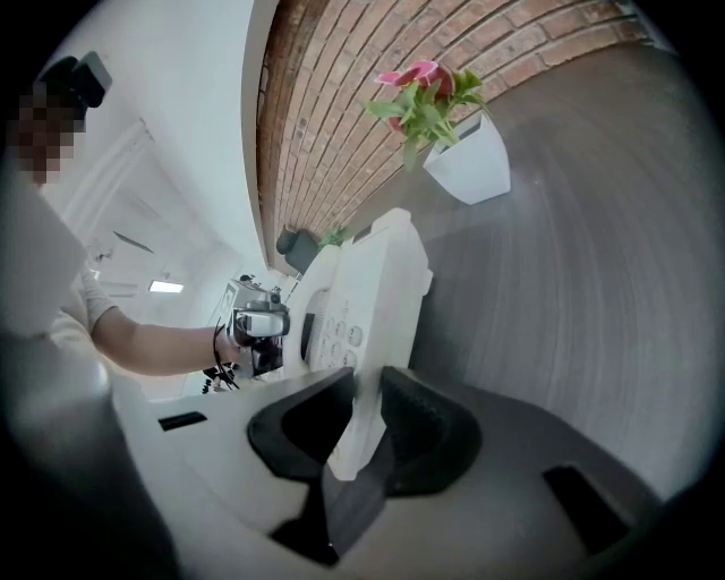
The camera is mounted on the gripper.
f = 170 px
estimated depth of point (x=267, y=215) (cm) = 150.1
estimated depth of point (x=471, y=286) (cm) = 12.0
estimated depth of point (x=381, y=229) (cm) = 12.8
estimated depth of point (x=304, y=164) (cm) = 76.0
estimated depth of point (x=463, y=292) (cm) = 12.4
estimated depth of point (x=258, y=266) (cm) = 414.5
